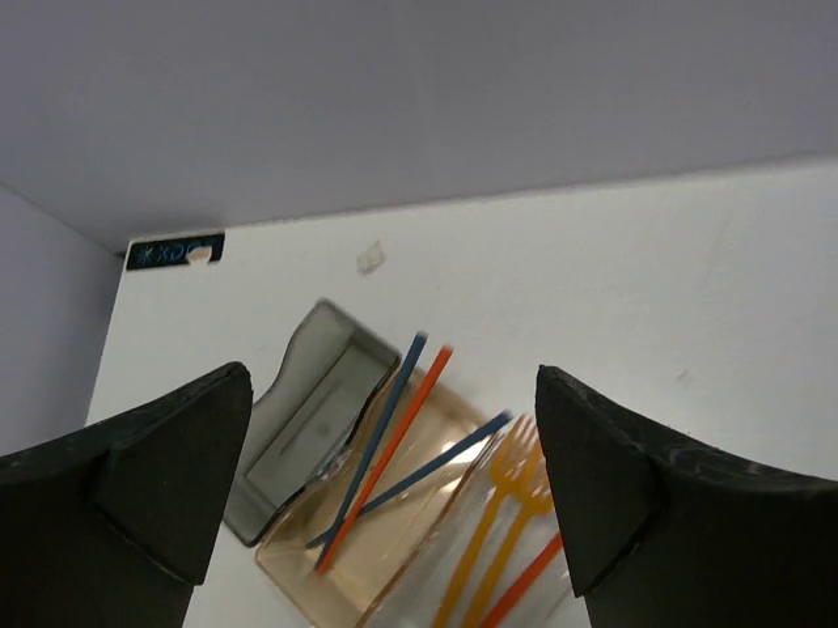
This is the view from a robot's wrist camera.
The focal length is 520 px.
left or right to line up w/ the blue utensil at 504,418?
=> From the hand's current position, the blue utensil at 504,418 is to the right.
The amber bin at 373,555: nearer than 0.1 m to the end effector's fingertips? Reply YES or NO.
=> NO
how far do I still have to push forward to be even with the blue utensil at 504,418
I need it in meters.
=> In the gripper's forward direction, the gap from the tips to the blue utensil at 504,418 measures 0.070 m.
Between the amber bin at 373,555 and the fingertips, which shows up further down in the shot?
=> In the shot, the amber bin at 373,555 appears further down.
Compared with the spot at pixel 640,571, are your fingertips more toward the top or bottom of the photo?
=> The fingertips are closer to the top edge than the spot at pixel 640,571.
